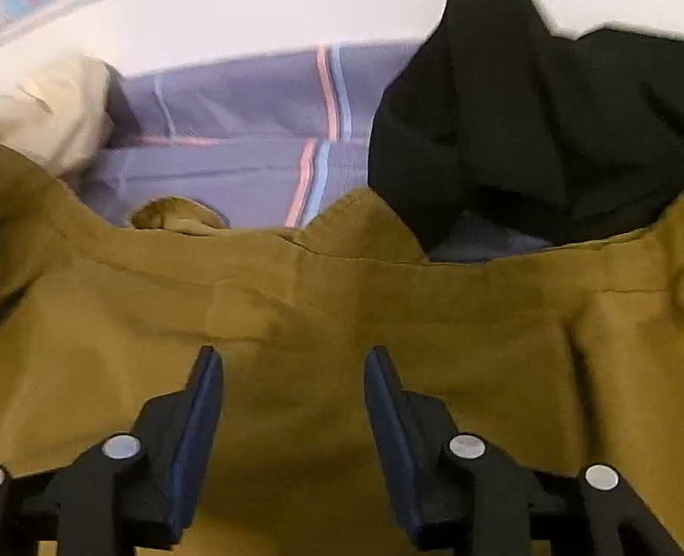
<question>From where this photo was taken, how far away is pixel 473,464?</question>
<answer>7.4 cm</answer>
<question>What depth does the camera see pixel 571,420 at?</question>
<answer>12.6 cm</answer>
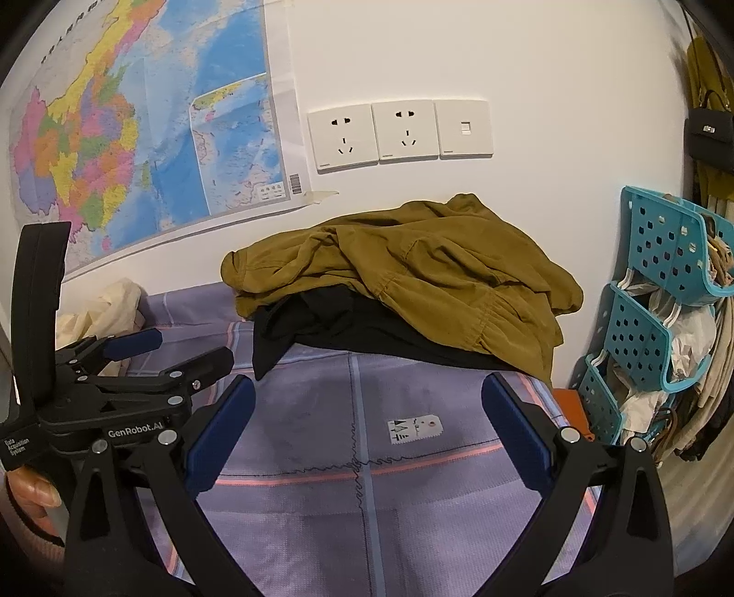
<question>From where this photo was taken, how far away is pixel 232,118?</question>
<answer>29.0 cm</answer>
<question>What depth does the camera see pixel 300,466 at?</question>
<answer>20.0 cm</answer>
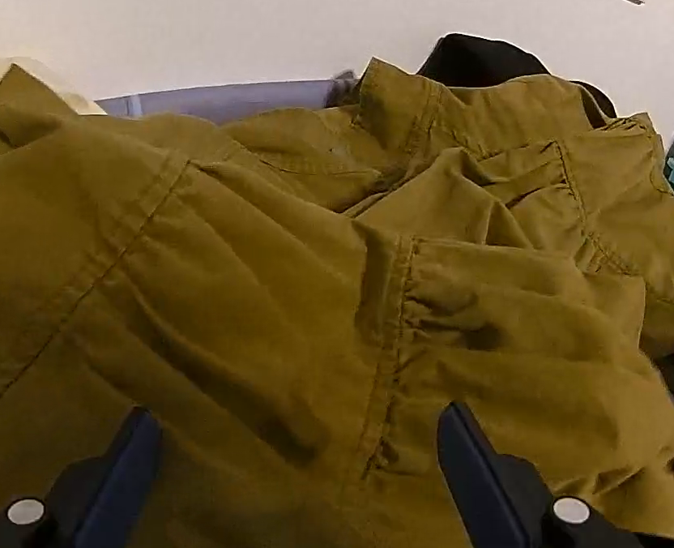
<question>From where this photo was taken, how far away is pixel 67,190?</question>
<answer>13.9 cm</answer>
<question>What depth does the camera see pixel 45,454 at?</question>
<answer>11.0 cm</answer>
